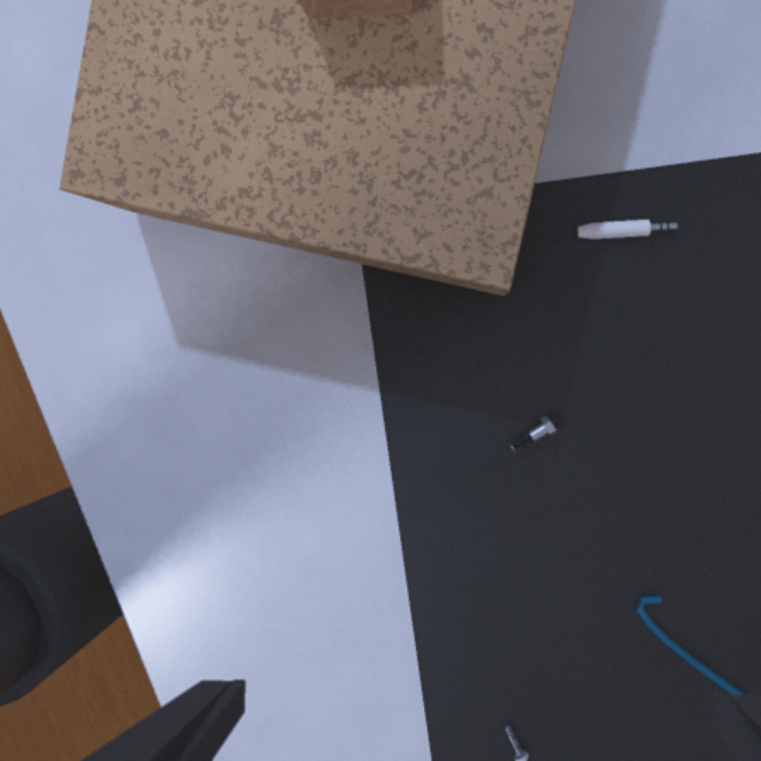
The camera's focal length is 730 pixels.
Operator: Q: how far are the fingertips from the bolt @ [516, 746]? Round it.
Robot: Roughly 31 cm.
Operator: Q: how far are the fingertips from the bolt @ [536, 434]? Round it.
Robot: Roughly 26 cm.
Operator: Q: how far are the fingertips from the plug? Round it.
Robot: Roughly 29 cm.
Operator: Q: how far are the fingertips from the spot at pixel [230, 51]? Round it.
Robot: Roughly 28 cm.
